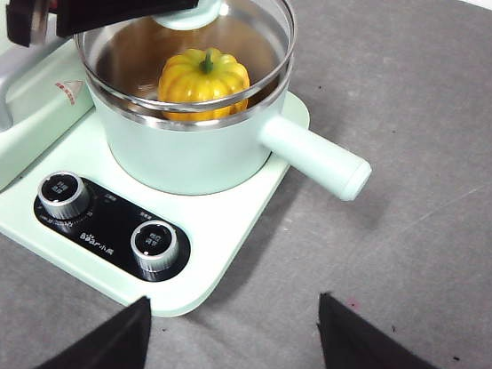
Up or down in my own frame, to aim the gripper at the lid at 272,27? up
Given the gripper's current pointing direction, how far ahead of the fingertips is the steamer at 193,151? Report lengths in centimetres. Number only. 17.6
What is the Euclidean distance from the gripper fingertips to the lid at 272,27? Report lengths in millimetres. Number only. 260
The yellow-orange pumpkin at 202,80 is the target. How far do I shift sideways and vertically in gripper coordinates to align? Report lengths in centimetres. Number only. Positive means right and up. [-2.6, 5.3]
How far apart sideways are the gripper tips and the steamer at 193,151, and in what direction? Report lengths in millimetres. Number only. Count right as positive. -30
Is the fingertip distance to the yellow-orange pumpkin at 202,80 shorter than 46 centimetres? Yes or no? yes
